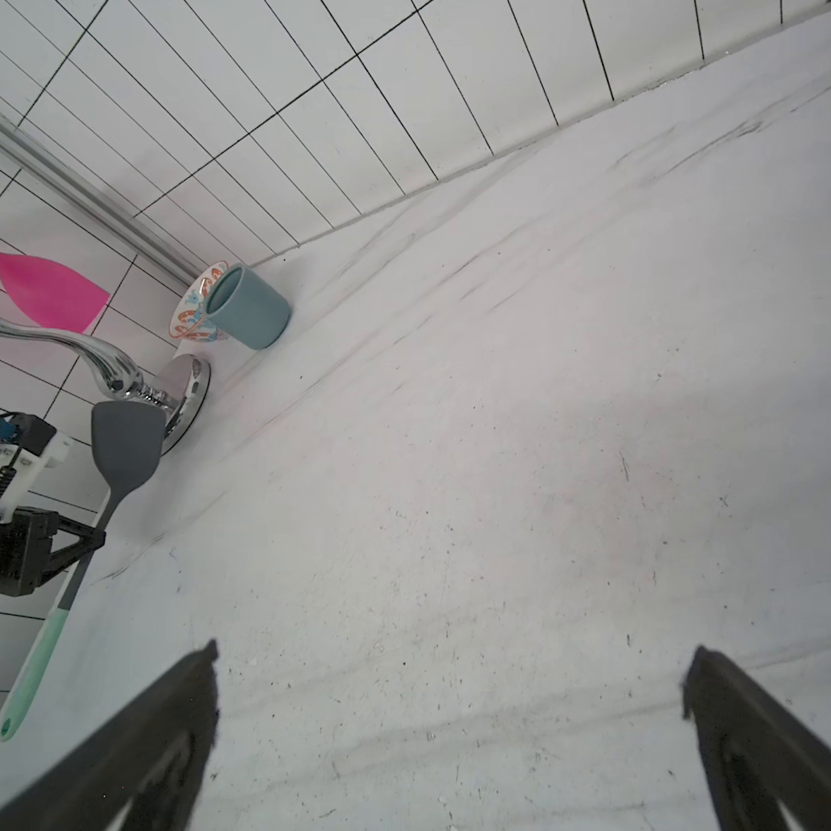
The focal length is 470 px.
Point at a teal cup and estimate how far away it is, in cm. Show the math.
Position in the image: (249, 311)
Edge pixels: (216, 284), (281, 333)
Apparent size = sqrt((281 - 216)^2 + (333 - 284)^2) = 81 px
Actual size ≈ 9.9 cm
Distance = focal length * actual size / apparent size = 470 * 9.9 / 81 = 57.4 cm
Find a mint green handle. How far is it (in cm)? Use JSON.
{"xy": [27, 685], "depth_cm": 53.3}
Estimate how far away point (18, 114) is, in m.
0.63
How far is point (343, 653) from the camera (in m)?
0.33
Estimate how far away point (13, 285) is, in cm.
57.8
